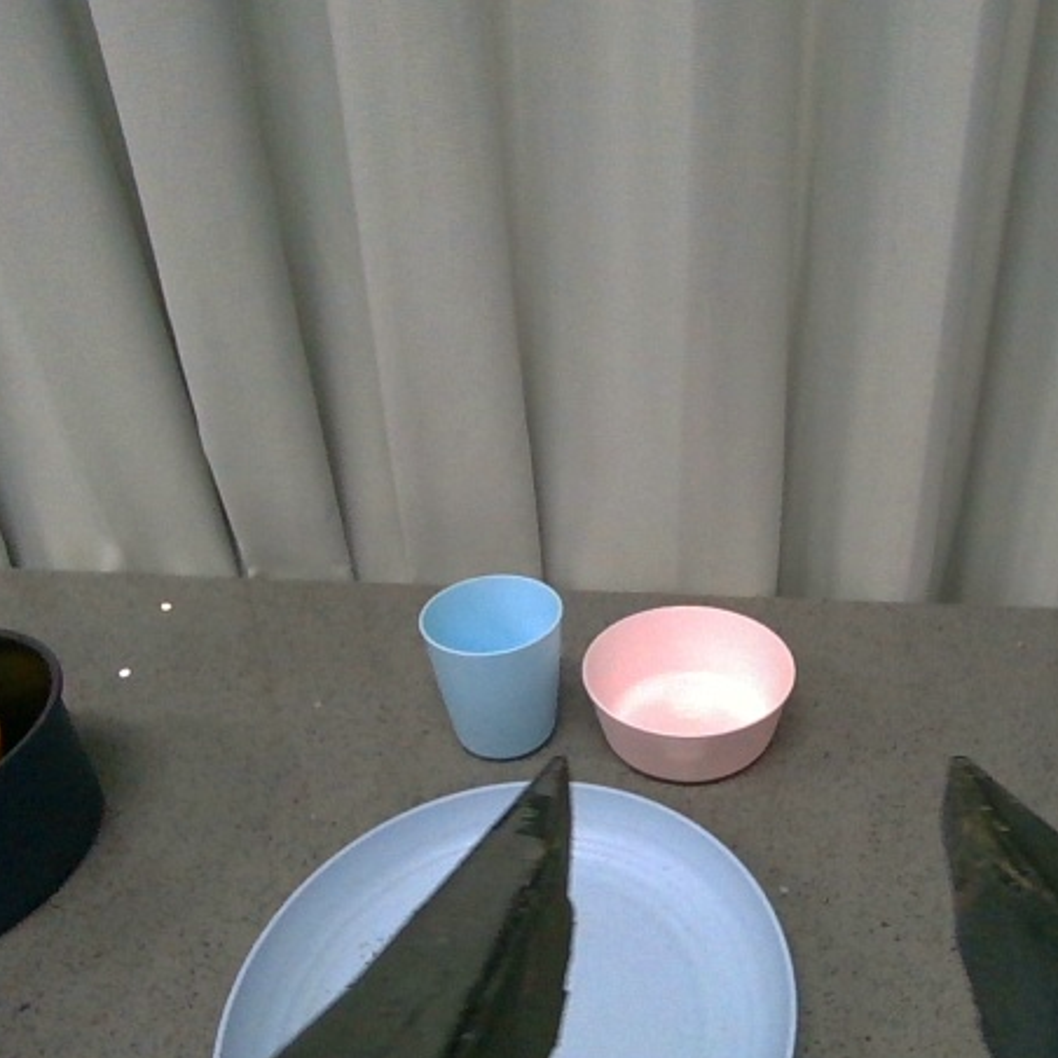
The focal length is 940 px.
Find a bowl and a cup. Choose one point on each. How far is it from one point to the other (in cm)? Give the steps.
Bowl: at (686, 682), depth ≈ 58.1 cm
Cup: at (488, 628), depth ≈ 54.9 cm
Gap across the image ≈ 12.3 cm
Depth gap = 58.1 − 54.9 = 3.2 cm
Distance = √(gap across the image² + depth gap²) = √(12.3² + 3.2²) = 12.7 cm
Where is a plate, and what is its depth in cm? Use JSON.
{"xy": [679, 1017], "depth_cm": 38.4}
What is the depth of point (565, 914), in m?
0.093
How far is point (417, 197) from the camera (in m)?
0.537
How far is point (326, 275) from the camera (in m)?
0.594
